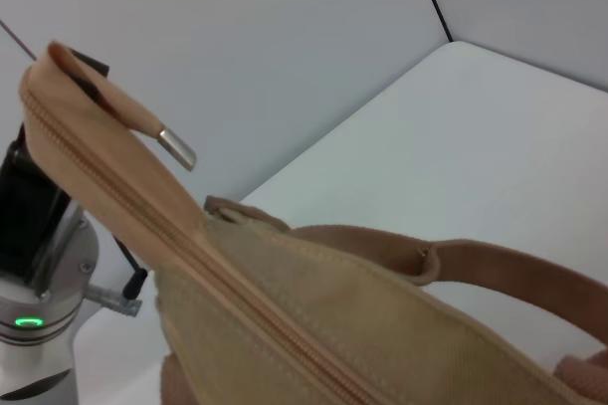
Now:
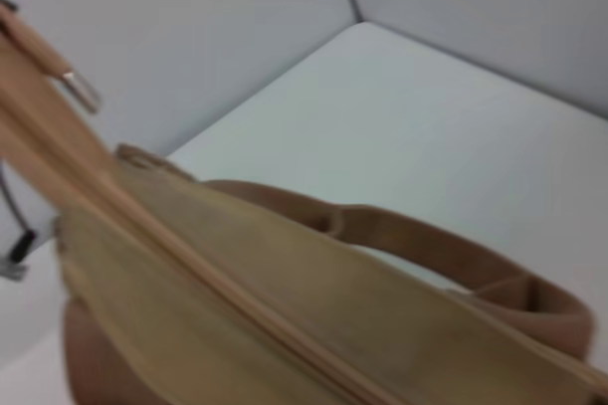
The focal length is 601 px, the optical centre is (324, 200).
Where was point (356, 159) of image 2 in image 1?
[452, 185]
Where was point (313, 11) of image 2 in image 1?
[403, 34]
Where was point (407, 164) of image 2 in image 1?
[507, 189]
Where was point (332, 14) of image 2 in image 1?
[422, 35]
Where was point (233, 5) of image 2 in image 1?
[322, 35]
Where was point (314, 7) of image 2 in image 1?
[404, 30]
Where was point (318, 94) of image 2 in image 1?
[410, 117]
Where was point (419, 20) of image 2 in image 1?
[515, 36]
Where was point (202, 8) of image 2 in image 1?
[292, 40]
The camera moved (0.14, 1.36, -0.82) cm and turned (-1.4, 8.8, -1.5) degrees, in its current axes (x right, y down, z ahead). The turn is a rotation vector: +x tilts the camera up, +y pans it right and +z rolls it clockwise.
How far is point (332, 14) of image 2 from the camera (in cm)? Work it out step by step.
In image 1: (422, 35)
Lens distortion: small
Without the rotation = (422, 35) rotated by (1.4, -8.8, 1.5) degrees = (334, 23)
Shift in y = 23 − 14 = 9 px, too small to triangulate
Depth by eye ≈ 76.0 cm
